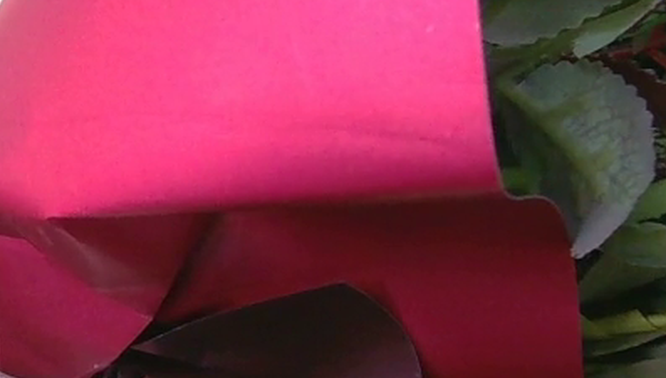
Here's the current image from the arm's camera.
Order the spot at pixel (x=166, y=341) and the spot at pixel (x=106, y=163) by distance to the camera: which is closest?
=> spot at pixel (x=106, y=163)
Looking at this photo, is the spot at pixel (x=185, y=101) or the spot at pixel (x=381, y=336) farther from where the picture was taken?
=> spot at pixel (x=381, y=336)
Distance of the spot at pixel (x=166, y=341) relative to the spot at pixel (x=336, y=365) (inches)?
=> 1.1
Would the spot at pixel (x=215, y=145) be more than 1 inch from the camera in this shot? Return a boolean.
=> True
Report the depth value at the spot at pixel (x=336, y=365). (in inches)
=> 4.0
